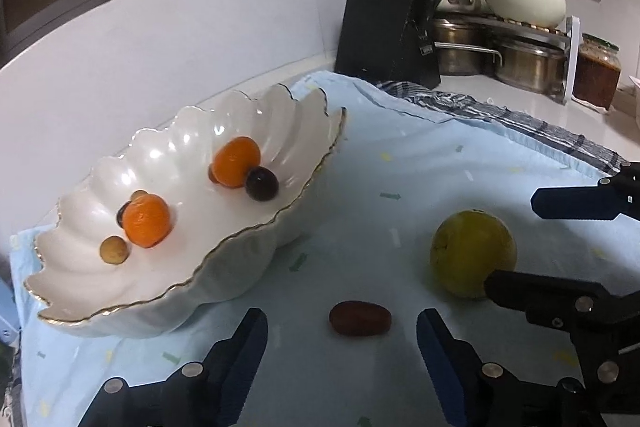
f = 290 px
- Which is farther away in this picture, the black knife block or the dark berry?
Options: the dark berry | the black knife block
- the black knife block
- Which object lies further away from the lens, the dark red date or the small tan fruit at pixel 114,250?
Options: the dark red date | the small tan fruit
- the small tan fruit
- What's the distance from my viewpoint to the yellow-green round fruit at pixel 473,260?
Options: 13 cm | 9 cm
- 13 cm
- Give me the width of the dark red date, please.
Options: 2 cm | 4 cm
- 2 cm
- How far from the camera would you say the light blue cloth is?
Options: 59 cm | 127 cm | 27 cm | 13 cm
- 13 cm
